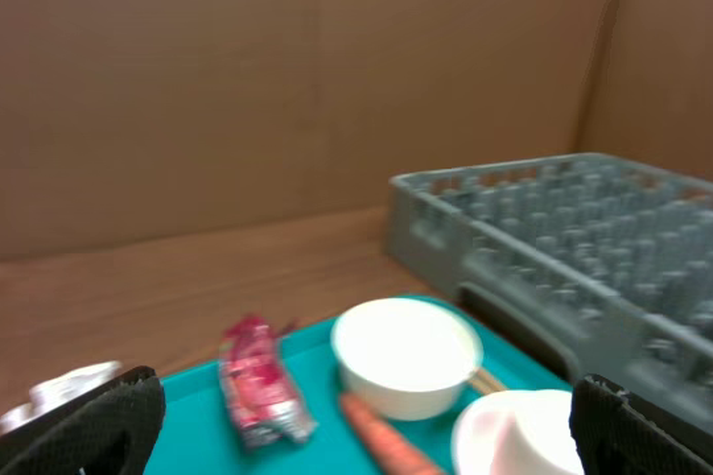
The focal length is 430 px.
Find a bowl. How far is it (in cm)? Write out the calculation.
Position in the image: (407, 347)
Edges: (344, 312), (460, 393)
Span in the image = sqrt((460 - 344)**2 + (393 - 312)**2) = 141 px
Real span ~ 11.9 cm
Depth = focal length * real span / span in the image = 430 * 11.9 / 141 = 36.3 cm
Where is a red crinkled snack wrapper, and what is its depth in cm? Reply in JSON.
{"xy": [268, 411], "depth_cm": 32.7}
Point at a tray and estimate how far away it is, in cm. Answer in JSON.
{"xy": [198, 446], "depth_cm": 30.5}
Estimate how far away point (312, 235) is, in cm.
64.3
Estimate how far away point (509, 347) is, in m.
0.410
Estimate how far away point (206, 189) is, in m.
0.606
